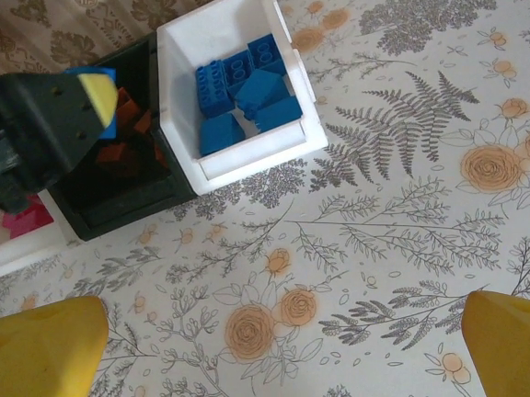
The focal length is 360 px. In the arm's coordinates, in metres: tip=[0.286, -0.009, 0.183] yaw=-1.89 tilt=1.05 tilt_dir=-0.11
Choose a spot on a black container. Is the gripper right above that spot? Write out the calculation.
Black container: pixel (98, 203)
Spot straight below the gripper: (375, 367)
Gap right in the picture ≈ -0.217 m
Gap up in the picture ≈ 0.136 m
Picture right, in the arm's axes = (cos(yaw), sin(yaw)) = (cos(-1.89), sin(-1.89)) = (-0.314, -0.949)
Picture up, in the arm's axes = (-sin(yaw), cos(yaw)) = (0.949, -0.314)
Move = gap right × picture right + gap up × picture up = -0.217 × (-0.314, -0.949) + 0.136 × (0.949, -0.314) = (0.197, 0.163) m
New position = tip + move = (0.286, -0.009) + (0.197, 0.163) = (0.483, 0.154) m
Length of the move = √(0.197² + 0.163²) = 0.256 m
Lined up (within 0.02 m)? 0.256 ≥ 0.02, so no
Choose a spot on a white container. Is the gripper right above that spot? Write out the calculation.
White container: pixel (215, 31)
Spot straight below the gripper: (375, 367)
Gap right in the picture ≈ -0.106 m
Gap up in the picture ≈ 0.311 m
Picture right, in the arm's axes = (cos(yaw), sin(yaw)) = (cos(-1.89), sin(-1.89)) = (-0.314, -0.949)
Picture up, in the arm's axes = (-sin(yaw), cos(yaw)) = (0.949, -0.314)
Move = gap right × picture right + gap up × picture up = -0.106 × (-0.314, -0.949) + 0.311 × (0.949, -0.314) = (0.328, 0.003) m
New position = tip + move = (0.286, -0.009) + (0.328, 0.003) = (0.614, -0.006) m
Length of the move = √(0.328² + 0.003²) = 0.328 m
Lined up (within 0.02 m)? 0.328 ≥ 0.02, so no
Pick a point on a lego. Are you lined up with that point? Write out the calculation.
Lego: pixel (221, 130)
Spot straight below the gripper: (375, 367)
Gap right in the picture ≈ -0.102 m
Gap up in the picture ≈ 0.193 m
Picture right, in the arm's axes = (cos(yaw), sin(yaw)) = (cos(-1.89), sin(-1.89)) = (-0.314, -0.949)
Picture up, in the arm's axes = (-sin(yaw), cos(yaw)) = (0.949, -0.314)
Move = gap right × picture right + gap up × picture up = -0.102 × (-0.314, -0.949) + 0.193 × (0.949, -0.314) = (0.215, 0.036) m
New position = tip + move = (0.286, -0.009) + (0.215, 0.036) = (0.501, 0.027) m
Length of the move = √(0.215² + 0.036²) = 0.218 m
Lined up (within 0.02 m)? 0.218 ≥ 0.02, so no
